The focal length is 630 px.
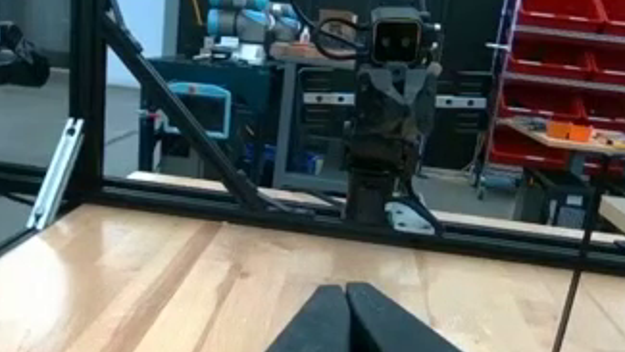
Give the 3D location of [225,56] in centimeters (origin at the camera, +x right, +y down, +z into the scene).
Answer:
(-36.0, -48.9, 258.5)

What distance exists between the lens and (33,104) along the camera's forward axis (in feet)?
12.454

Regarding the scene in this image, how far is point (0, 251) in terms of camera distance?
0.584 m

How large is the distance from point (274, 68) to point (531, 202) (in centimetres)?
134.9

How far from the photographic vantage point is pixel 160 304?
518 mm

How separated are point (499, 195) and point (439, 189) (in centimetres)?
34.2

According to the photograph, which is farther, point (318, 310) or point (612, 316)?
point (612, 316)

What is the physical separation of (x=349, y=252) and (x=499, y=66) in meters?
3.164

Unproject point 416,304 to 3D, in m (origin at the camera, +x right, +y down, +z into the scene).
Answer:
(0.096, 0.120, 0.584)

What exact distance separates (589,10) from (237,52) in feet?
7.010

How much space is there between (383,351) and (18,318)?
18.16 inches

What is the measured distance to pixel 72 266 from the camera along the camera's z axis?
0.569 meters

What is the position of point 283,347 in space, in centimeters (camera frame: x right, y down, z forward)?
(-0.4, 2.2, 7.9)

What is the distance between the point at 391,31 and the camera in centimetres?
59.3

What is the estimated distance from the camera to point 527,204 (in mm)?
2978

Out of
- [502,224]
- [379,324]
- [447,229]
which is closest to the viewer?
[379,324]

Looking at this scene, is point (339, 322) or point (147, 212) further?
point (147, 212)

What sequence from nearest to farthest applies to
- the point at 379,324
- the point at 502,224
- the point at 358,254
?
1. the point at 379,324
2. the point at 358,254
3. the point at 502,224

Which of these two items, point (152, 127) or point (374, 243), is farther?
point (152, 127)

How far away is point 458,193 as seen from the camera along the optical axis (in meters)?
3.632

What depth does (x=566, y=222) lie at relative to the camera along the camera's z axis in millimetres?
2696

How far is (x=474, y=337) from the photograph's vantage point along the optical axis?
53.3cm

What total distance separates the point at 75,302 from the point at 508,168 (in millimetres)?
3191
